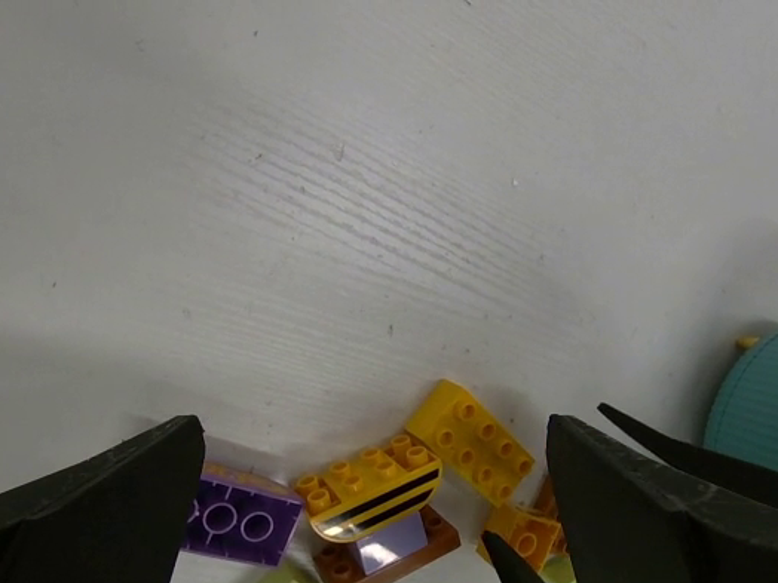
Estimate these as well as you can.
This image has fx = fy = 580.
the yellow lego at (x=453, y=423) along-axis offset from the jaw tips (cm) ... 6.8
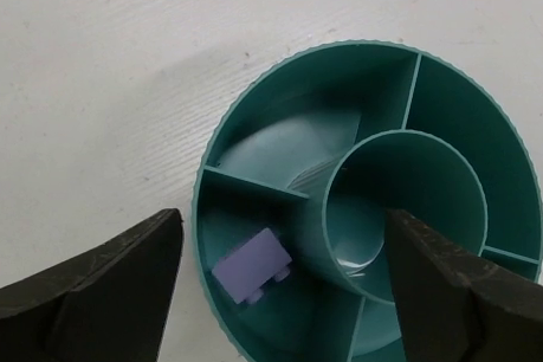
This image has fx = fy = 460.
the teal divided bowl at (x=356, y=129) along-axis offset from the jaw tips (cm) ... 10.2
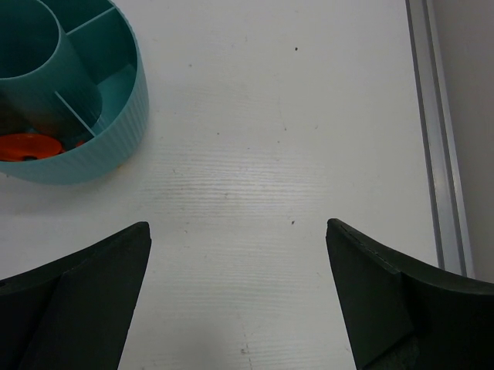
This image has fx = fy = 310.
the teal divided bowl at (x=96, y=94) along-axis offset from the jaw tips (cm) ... 14.7
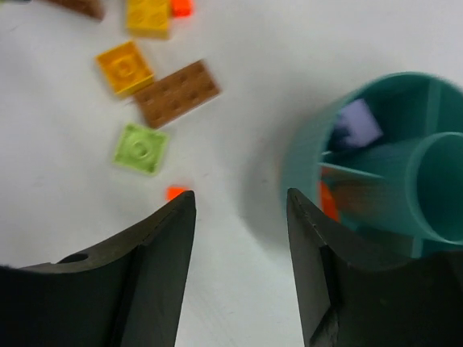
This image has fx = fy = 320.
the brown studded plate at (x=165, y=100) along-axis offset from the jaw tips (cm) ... 11.3
